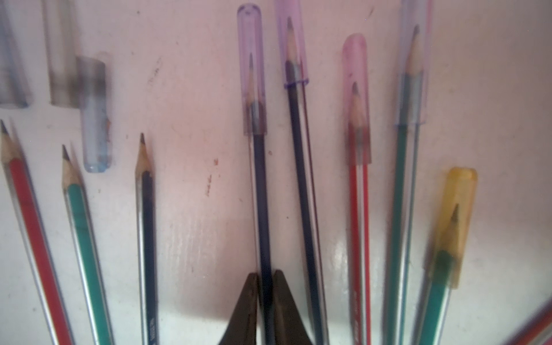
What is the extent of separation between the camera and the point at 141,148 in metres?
0.094

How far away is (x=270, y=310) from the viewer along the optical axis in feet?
0.302

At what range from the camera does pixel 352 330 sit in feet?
0.318

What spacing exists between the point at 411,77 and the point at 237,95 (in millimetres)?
74

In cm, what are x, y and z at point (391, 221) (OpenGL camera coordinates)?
(5.8, -2.1, -8.9)

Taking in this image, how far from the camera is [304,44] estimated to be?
83 mm

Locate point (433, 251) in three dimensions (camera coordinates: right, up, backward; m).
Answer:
(0.076, -0.034, -0.087)

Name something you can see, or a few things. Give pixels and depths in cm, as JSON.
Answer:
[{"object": "black-shafted pencil", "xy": [262, 191], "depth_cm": 9.1}, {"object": "pink cap", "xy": [356, 98], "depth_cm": 8.2}, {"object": "yellow cap", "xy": [458, 221], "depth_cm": 8.2}, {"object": "pale lilac cap", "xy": [414, 59], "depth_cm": 7.9}]

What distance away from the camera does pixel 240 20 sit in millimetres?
84

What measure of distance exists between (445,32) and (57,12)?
0.563 ft

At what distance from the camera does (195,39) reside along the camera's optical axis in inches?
3.41

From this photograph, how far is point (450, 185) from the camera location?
83mm

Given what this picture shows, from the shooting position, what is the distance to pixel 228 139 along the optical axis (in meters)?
0.091

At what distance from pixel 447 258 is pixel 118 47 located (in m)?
0.173

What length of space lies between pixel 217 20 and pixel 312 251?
4.21 inches
